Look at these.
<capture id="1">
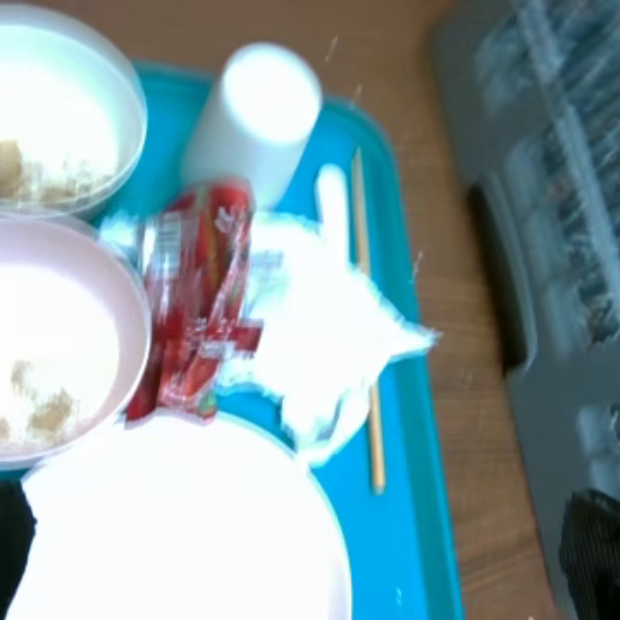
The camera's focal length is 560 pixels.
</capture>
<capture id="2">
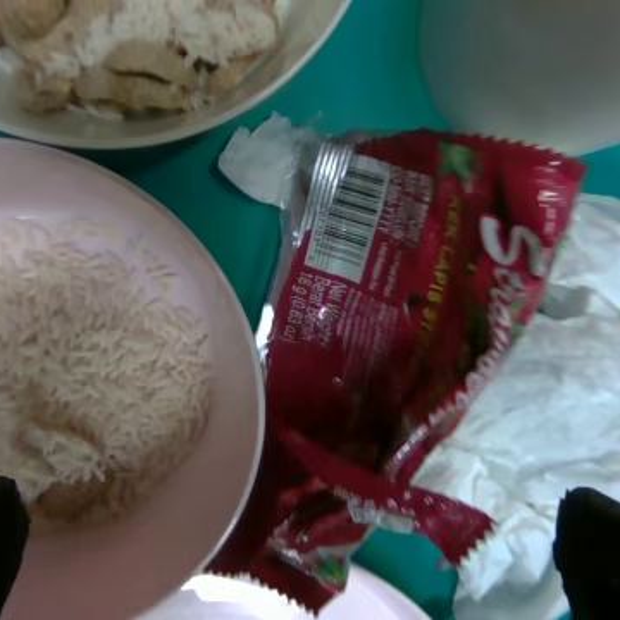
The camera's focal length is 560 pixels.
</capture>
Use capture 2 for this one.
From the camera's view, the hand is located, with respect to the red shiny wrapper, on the left.
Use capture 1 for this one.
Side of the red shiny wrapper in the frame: left.
